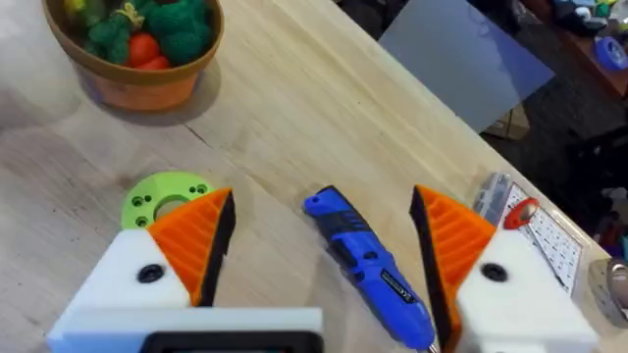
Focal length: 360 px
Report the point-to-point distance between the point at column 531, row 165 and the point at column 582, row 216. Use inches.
14.9in

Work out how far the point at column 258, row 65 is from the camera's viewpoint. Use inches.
18.0in

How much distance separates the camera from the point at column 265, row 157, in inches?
16.4in

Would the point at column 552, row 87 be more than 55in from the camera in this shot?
yes

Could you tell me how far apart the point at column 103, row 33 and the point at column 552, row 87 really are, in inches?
114.6in

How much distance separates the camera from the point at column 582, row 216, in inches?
78.8in

